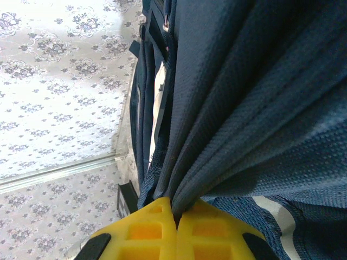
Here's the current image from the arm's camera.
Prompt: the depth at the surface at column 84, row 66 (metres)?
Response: 0.481 metres

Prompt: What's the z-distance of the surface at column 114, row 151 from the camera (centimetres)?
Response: 90.6 centimetres

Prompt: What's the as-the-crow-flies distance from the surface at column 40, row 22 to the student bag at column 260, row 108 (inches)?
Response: 17.5 inches

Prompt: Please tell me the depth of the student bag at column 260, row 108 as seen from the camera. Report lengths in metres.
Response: 0.055 metres

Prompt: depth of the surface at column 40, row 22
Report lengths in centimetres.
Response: 36.9 centimetres

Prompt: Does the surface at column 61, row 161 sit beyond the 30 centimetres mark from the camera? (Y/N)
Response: Y

